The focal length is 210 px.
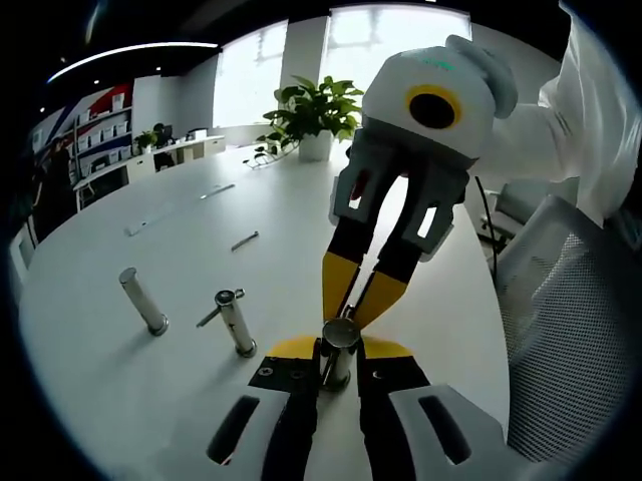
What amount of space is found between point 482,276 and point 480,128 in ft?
0.820

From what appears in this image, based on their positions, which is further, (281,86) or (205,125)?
(205,125)

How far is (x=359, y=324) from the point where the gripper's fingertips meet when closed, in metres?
0.017

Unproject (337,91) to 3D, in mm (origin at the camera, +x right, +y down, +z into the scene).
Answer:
(12, -576, 648)

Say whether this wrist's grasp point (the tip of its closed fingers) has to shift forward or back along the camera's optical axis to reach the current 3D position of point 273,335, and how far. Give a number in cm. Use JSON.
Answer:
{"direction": "forward", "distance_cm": 4.7}

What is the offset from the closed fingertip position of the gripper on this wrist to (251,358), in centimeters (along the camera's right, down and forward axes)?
(-6.8, 3.0, 2.5)

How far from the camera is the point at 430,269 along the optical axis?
0.854ft

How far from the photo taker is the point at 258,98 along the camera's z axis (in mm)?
2575

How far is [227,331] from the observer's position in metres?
0.157

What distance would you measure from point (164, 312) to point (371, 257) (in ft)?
0.833

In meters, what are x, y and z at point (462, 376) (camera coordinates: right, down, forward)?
(0.110, 0.113, 0.132)

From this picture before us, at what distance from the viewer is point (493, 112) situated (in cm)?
6.7

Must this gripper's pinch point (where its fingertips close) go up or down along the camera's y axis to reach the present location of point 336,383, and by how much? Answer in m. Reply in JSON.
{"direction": "down", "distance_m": 0.036}

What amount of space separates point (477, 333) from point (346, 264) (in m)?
0.173

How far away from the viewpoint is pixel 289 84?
86.09 inches

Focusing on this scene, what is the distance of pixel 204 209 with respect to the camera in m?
0.353

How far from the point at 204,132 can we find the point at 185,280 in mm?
3829

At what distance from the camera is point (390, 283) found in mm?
115

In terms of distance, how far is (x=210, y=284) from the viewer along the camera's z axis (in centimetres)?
20.1

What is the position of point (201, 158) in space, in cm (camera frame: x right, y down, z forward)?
(-65.6, -42.6, 83.7)

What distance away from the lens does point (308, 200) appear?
41.5cm

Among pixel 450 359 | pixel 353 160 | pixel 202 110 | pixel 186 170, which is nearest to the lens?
pixel 353 160

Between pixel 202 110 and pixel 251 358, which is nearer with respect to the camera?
pixel 251 358

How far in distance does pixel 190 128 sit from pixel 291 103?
176.91 inches

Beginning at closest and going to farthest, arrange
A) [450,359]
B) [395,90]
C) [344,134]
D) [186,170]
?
1. [395,90]
2. [450,359]
3. [186,170]
4. [344,134]

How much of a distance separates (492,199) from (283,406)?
245.9cm
